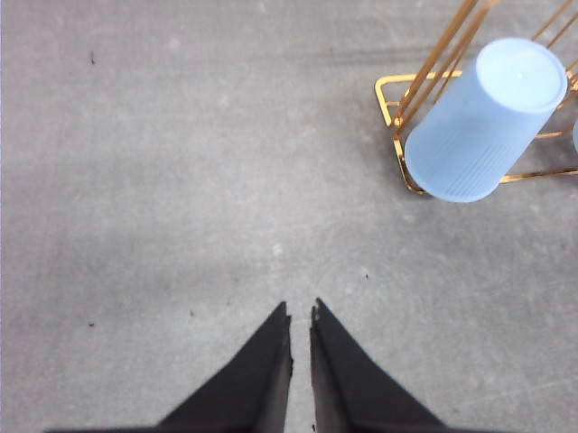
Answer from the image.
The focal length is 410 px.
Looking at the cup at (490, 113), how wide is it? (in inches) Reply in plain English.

To fit around the cup at (490, 113), the fingers should spread 2.7 in.

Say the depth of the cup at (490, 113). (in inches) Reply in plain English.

In camera coordinates, the cup at (490, 113) has a depth of 10.2 in.

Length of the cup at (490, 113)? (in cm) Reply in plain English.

The longest side of the cup at (490, 113) is approximately 12.9 cm.

